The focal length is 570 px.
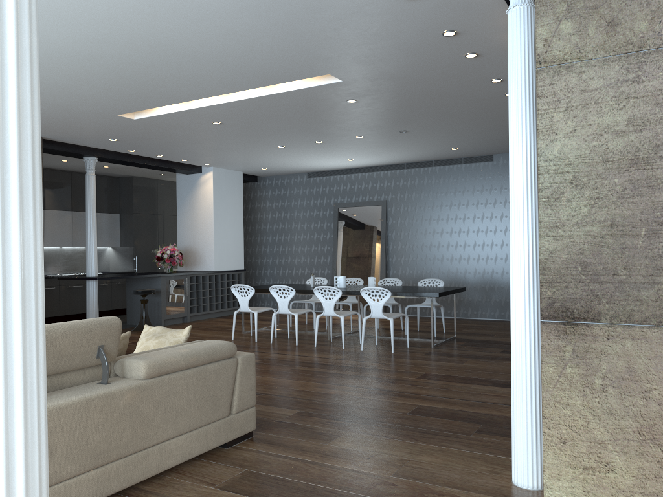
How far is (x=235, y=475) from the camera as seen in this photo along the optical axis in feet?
10.9

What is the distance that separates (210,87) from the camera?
5.89 metres

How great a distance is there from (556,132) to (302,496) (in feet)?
7.19

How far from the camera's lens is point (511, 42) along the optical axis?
3.15 meters

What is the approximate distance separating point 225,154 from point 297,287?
8.97 feet

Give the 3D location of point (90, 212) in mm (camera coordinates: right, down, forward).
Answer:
(-3942, -587, 9384)

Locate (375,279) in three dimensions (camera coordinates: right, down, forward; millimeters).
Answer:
(639, 459, 8393)

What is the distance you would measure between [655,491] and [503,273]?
333 inches

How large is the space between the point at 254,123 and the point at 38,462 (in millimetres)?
7255

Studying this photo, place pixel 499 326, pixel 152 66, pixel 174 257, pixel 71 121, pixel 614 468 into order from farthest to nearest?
1. pixel 174 257
2. pixel 499 326
3. pixel 71 121
4. pixel 152 66
5. pixel 614 468

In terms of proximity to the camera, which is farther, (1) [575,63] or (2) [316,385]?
(2) [316,385]

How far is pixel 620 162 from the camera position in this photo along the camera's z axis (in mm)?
2135

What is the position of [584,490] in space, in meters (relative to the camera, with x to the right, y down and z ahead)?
(0.97, 0.93, 2.20)

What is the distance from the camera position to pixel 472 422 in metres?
4.28

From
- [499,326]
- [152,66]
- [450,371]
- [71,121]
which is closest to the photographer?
[152,66]

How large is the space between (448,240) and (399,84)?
17.6ft

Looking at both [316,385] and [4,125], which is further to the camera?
[316,385]

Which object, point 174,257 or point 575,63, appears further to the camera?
point 174,257

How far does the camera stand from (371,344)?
7879 millimetres

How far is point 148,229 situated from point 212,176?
2463mm

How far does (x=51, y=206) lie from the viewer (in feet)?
36.8

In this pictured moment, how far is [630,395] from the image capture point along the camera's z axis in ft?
6.96

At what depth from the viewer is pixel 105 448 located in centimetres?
294
